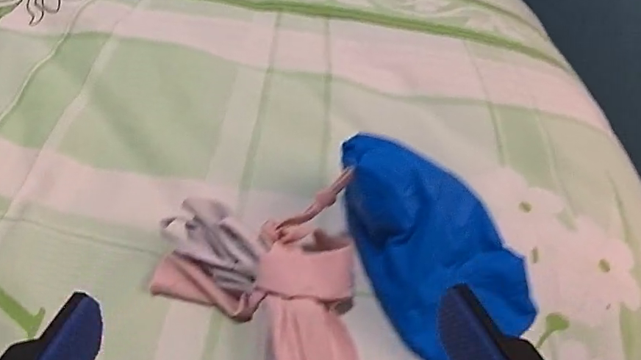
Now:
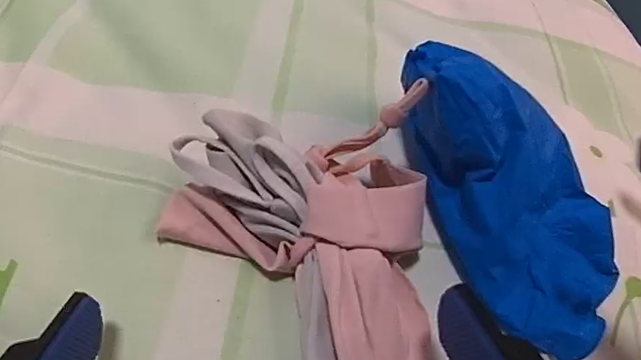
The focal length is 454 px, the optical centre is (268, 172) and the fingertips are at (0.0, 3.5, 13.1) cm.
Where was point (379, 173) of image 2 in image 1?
[319, 239]
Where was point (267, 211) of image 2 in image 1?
[230, 272]
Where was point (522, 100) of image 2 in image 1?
[433, 178]
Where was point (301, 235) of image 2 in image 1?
[255, 289]
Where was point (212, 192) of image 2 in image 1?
[190, 258]
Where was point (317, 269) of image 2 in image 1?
[266, 313]
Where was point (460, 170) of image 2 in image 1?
[382, 235]
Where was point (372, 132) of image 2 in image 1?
[311, 210]
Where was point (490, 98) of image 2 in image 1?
[402, 180]
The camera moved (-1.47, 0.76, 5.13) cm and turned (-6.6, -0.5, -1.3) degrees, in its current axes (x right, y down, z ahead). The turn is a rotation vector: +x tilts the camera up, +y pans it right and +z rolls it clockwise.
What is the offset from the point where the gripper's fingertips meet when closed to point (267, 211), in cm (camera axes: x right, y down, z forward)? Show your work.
In image 1: (230, 272)
Lens distortion: small
Without the rotation = (230, 272) rotated by (6.6, 0.5, 1.3) degrees = (233, 217)
Shift in x = 233 - 267 = -34 px
Pixels from centre = 233 - 268 = -35 px
Depth = (focal length * move right - pixels from centre * move ahead) / shift = (454 * (-1.47) - (-35) * 5.13) / (-34) = (-667.38 - (-179.55)) / (-34) = -487.83 / (-34) = 14.3 cm
Right of the camera = (x - centre x) * depth / focal length = (267 - 268) * 14.3 / 454 = 0.0 cm
Down from the camera = (y - centre y) * depth / focal length = (211 - 172) * 14.3 / 454 = 1.2 cm
Offset = (right, down, depth) - fingertips = (0.0, 1.2, 14.3) - (0.0, 3.5, 13.1) = (0.0, -2.3, 1.2) cm
Between the fingers? no
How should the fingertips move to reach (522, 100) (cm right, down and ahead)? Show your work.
In image 1: (433, 178)
Lens distortion: too large to triangulate
Depth ~ 14.6 cm
Right of the camera ~ 9.3 cm
Down from the camera ~ -2.6 cm
Offset = (right, down, depth) - fingertips = (9.3, -2.6, 14.6) - (0.0, 3.5, 13.1) = (9.3, -6.1, 1.5) cm
Between the fingers? no
